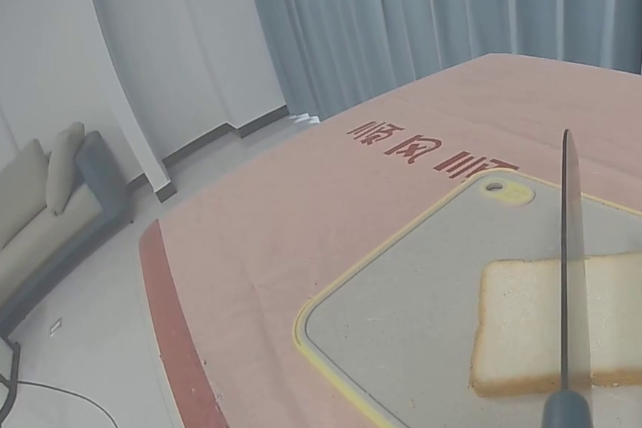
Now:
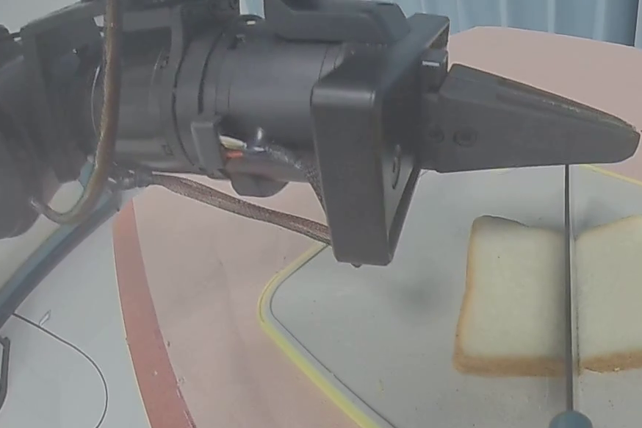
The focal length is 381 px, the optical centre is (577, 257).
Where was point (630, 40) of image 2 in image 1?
[637, 68]
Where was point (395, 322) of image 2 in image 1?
[423, 346]
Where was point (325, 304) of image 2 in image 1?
[357, 329]
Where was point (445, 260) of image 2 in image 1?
[468, 289]
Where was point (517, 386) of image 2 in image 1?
[535, 405]
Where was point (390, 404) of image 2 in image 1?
[421, 421]
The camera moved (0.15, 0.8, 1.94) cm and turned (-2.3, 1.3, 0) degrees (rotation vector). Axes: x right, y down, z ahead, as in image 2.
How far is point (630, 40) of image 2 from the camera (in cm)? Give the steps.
Same point in image 1: (637, 68)
Lens distortion: too large to triangulate
Depth ~ 93.0 cm
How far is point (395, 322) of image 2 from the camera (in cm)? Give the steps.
Same point in image 1: (423, 346)
Lens distortion: too large to triangulate
Depth ~ 16.4 cm
